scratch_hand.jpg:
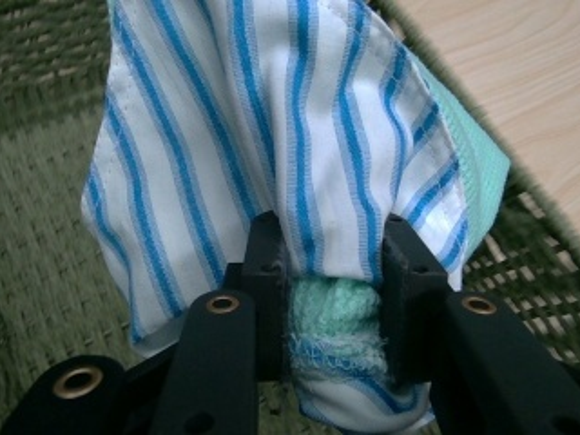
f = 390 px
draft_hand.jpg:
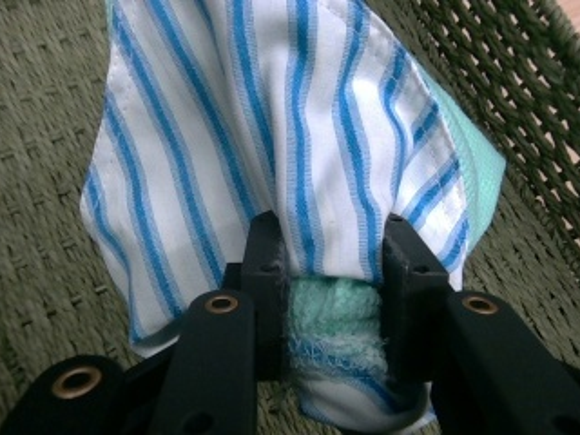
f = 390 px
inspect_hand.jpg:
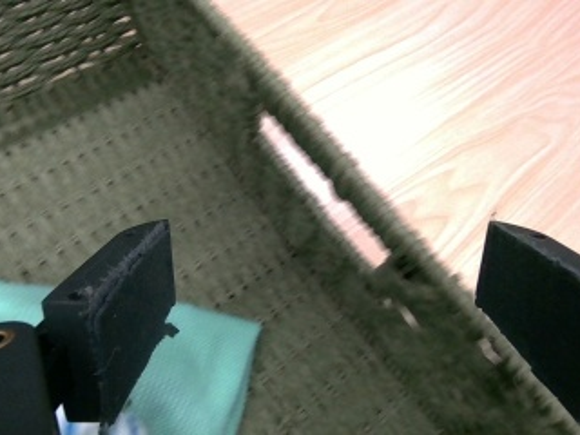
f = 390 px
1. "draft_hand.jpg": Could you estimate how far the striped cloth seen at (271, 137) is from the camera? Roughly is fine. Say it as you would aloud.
Ninety-four millimetres
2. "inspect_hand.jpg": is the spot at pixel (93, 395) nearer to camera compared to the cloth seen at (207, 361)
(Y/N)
Y
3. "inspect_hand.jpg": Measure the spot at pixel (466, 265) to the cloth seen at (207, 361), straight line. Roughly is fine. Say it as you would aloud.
One hundred sixty-eight millimetres
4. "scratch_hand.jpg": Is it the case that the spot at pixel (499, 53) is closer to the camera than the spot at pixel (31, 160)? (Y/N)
N
